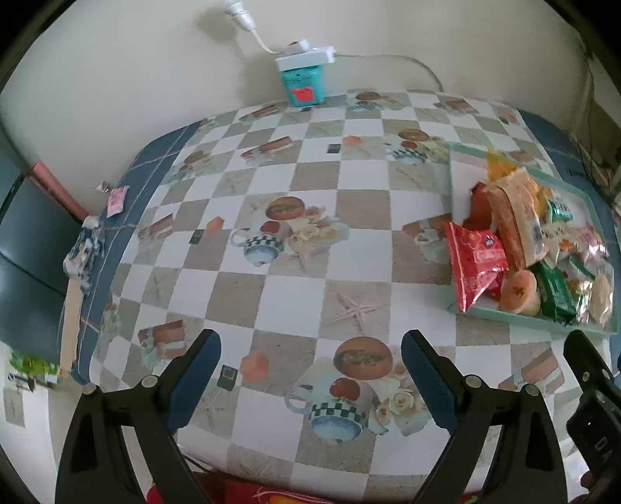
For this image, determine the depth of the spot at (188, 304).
10.5 inches.
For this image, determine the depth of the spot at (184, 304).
10.5 inches.
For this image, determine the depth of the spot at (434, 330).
7.7 inches.
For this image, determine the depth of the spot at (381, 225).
10.1 inches.
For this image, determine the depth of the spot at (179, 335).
9.8 inches.
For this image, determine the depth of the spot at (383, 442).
6.2 inches.
